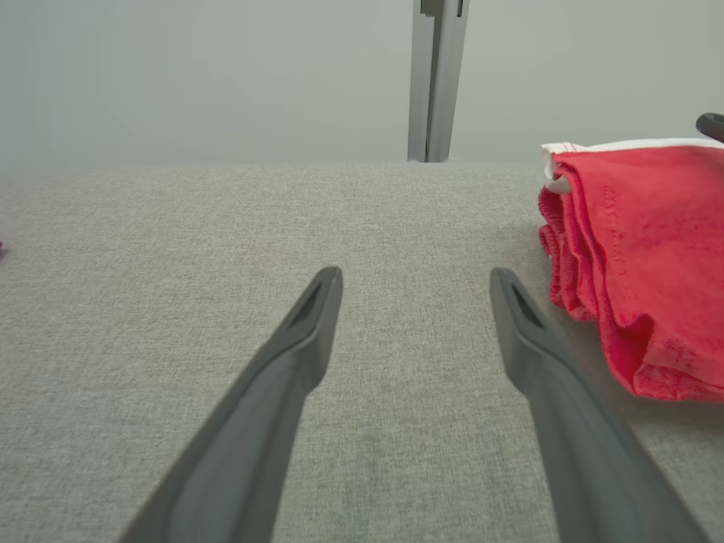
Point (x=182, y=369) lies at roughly 18 centimeters from the camera.
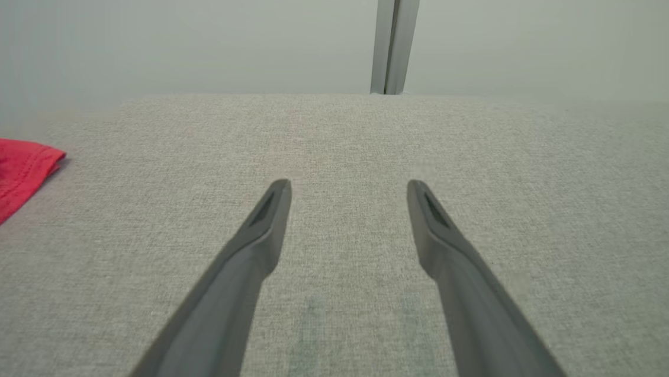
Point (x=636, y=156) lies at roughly 25 centimeters from the camera.
